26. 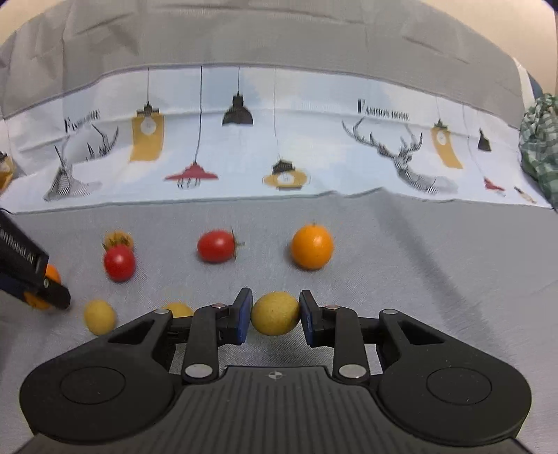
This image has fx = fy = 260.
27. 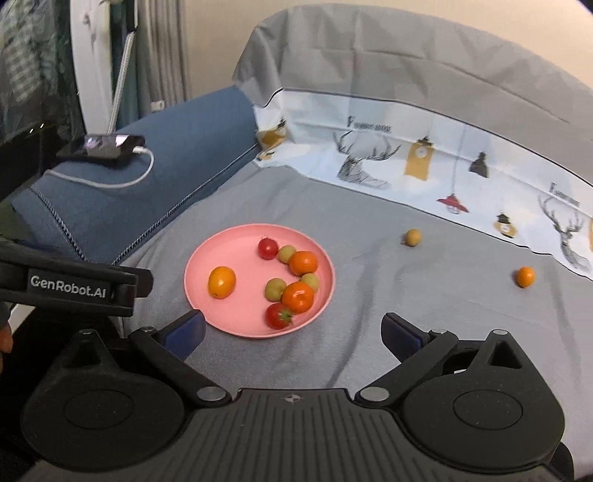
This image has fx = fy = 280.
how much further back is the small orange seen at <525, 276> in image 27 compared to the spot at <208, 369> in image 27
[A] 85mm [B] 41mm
[A] 85mm
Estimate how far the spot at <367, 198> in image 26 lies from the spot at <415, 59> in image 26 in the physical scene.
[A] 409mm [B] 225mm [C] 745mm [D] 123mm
[A] 409mm
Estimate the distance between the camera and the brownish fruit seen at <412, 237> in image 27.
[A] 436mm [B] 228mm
[A] 436mm
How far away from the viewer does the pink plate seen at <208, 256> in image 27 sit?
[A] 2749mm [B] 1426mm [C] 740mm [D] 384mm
[D] 384mm
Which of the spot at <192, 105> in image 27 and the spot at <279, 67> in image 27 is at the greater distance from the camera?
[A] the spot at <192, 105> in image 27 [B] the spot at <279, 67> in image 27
[B] the spot at <279, 67> in image 27
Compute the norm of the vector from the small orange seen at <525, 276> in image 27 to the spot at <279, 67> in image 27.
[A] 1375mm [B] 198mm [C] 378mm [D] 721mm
[D] 721mm
